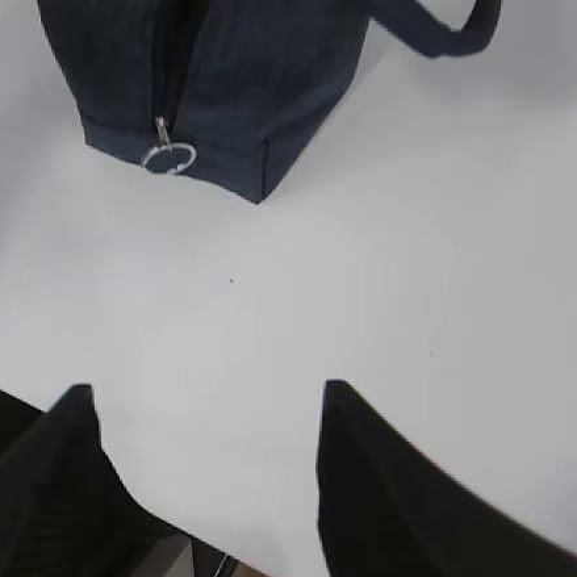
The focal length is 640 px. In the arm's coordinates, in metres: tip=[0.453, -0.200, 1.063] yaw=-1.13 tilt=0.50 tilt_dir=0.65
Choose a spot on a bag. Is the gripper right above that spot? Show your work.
Bag: at (235, 66)
Going straight down, the gripper lands at: (247, 358)
Gap right in the picture ~ 0.000 m
Gap up in the picture ~ 0.120 m
Picture right, in the arm's axes = (cos(yaw), sin(yaw)) = (cos(-1.13), sin(-1.13)) = (0.427, -0.904)
Picture up, in the arm's axes = (-sin(yaw), cos(yaw)) = (0.904, 0.427)
Move = gap right * picture right + gap up * picture up = 0.000 * (0.427, -0.904) + 0.120 * (0.904, 0.427) = (0.108, 0.051) m
Goal = tip + move = (0.453, -0.200) + (0.108, 0.051) = (0.561, -0.149) m
Length of the move = sqrt(0.108**2 + 0.051**2) = 0.119 m
Lined up (within 0.02 m)? 0.119 >= 0.02, so no
